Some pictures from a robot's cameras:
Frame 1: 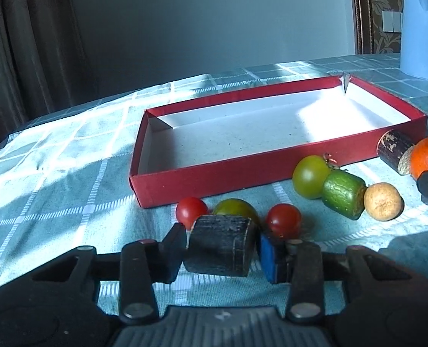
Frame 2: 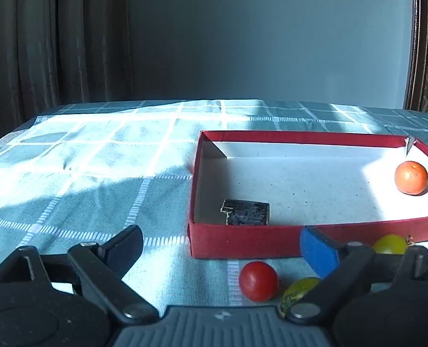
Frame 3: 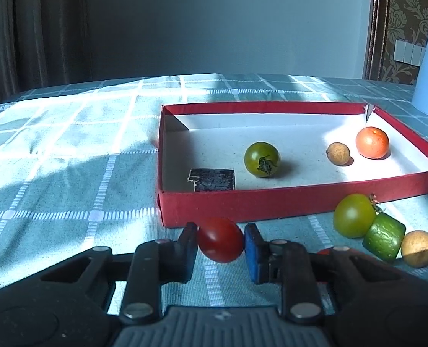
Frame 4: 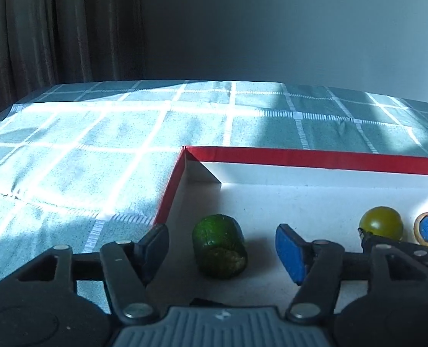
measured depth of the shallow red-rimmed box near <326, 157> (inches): 9
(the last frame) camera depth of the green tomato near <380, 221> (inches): 6
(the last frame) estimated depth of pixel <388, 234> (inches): 6
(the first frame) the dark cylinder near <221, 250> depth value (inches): 5
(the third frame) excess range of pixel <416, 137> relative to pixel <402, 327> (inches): 10
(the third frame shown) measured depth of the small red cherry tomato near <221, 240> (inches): 6
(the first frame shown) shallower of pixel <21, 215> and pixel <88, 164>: pixel <21, 215>
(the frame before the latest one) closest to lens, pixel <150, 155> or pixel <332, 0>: pixel <150, 155>
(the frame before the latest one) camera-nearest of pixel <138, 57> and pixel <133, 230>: pixel <133, 230>
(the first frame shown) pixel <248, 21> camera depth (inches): 41
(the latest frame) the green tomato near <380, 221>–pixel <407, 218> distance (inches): 3
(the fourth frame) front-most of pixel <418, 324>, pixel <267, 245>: pixel <418, 324>
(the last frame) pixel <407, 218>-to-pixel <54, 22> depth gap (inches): 19
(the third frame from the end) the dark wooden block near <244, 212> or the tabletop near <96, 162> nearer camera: dark wooden block
